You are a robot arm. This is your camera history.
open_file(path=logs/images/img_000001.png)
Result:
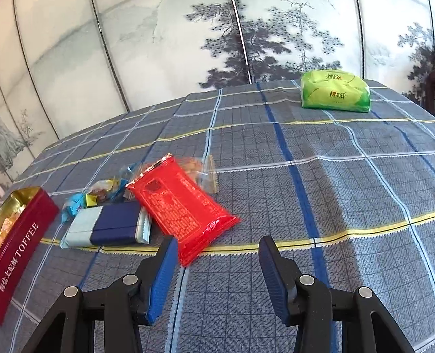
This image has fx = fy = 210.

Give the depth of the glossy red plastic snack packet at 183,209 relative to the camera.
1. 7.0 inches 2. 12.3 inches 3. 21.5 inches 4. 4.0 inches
1
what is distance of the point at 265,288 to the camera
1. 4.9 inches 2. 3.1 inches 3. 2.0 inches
1
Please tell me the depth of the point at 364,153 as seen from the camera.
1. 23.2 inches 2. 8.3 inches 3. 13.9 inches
2
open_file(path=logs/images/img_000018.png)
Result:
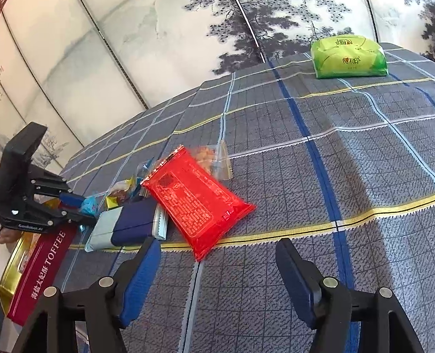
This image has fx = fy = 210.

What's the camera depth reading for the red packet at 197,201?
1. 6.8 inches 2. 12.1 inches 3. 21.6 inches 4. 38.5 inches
1
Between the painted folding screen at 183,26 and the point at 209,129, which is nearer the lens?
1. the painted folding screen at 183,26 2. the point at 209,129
2
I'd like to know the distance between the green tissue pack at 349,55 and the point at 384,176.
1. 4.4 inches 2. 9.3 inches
2
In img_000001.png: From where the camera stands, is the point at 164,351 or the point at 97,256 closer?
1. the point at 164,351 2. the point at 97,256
1
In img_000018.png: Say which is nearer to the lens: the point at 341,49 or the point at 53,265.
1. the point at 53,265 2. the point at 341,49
1
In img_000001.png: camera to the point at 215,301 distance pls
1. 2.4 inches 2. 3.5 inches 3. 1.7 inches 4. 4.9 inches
4
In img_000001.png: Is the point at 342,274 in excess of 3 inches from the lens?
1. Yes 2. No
1
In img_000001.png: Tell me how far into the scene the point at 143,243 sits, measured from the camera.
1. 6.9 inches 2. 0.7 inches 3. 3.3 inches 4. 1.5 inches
1
